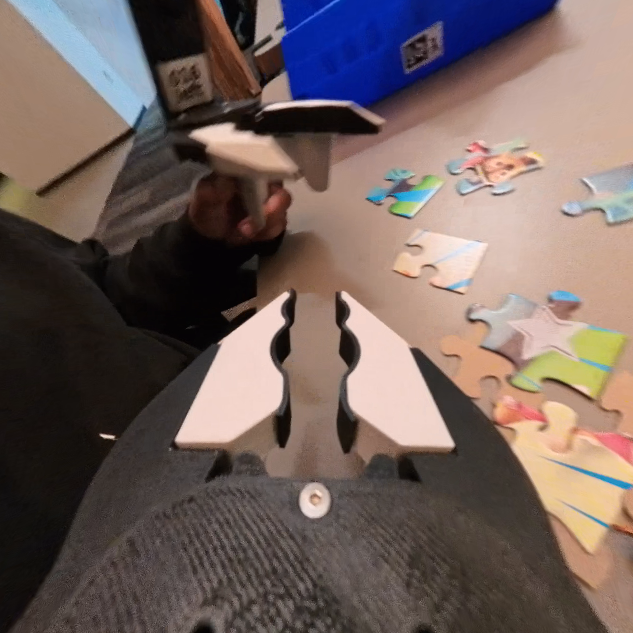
Which is closer: the blue bin at x=394, y=44, point x=562, y=407? Answer: point x=562, y=407
How far is point x=601, y=370 from me, looking through this camera, in centimeters? Digits only. Answer: 14.7
Work out which of point x=94, y=93 and point x=496, y=262 is closer to the camera. Answer: point x=496, y=262
From this vantage point, how far off is point x=275, y=101, in centimeters? Digits only. Answer: 44.4
